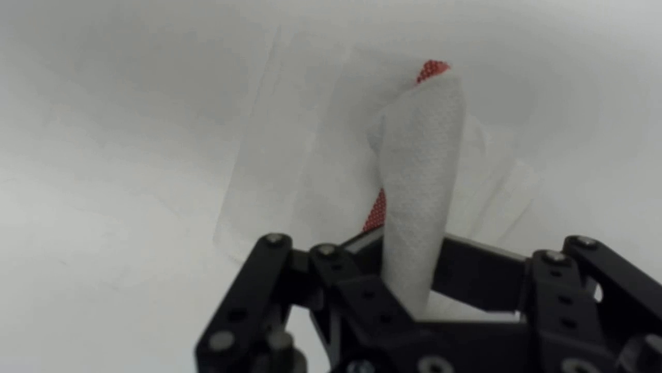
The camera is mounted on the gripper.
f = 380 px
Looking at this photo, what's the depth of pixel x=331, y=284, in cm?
Roughly 10.3 centimetres.
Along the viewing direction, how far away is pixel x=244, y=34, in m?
Pixel x=244, y=34 sits about 0.257 metres away.
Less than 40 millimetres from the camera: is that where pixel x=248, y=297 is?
no
